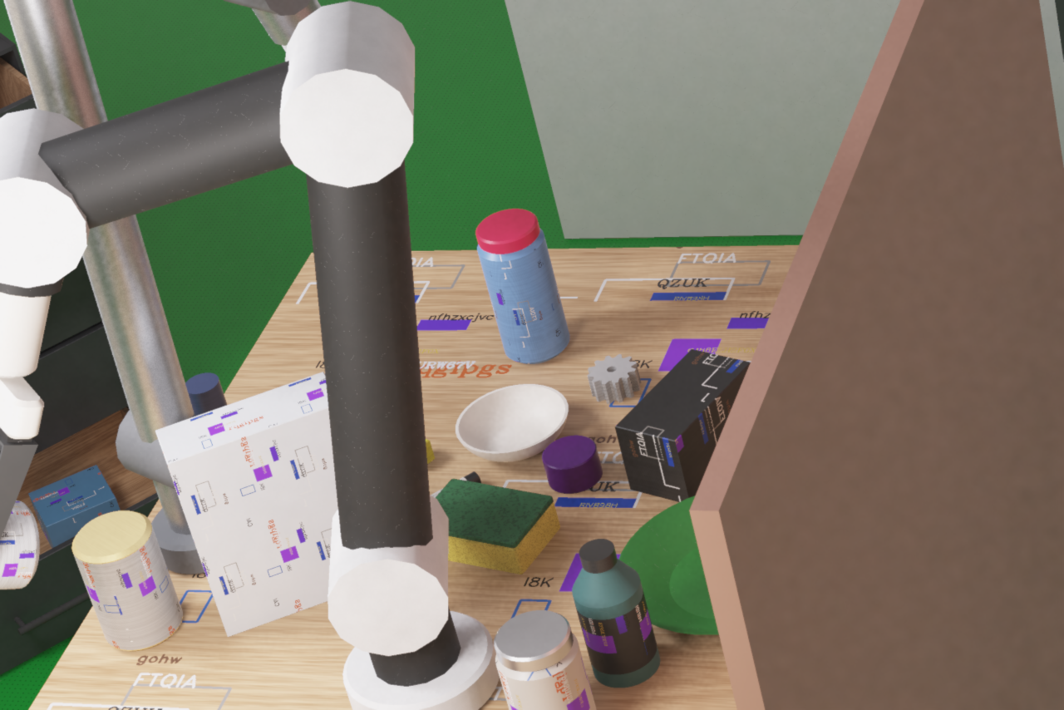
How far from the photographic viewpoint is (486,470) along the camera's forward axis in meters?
2.99

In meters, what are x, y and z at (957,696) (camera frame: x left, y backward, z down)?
(-0.356, -2.659, 0.285)

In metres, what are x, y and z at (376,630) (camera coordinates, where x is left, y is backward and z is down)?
(0.129, -2.639, 0.229)

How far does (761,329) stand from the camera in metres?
3.08

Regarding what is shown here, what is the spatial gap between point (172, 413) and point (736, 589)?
35.97 inches

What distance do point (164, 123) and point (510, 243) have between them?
65.4 centimetres

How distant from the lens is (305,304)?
3.31m

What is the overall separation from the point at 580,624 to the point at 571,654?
0.306 ft

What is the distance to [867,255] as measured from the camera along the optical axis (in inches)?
94.46

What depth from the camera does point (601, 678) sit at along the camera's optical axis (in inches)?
105.97

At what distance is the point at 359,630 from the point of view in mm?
2638

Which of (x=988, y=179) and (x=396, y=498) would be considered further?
(x=988, y=179)

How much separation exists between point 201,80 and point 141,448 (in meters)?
2.86

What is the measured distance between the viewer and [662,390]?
2906mm

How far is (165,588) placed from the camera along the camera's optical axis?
286.2 cm

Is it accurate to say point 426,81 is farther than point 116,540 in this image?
Yes

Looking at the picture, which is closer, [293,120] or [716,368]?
[293,120]
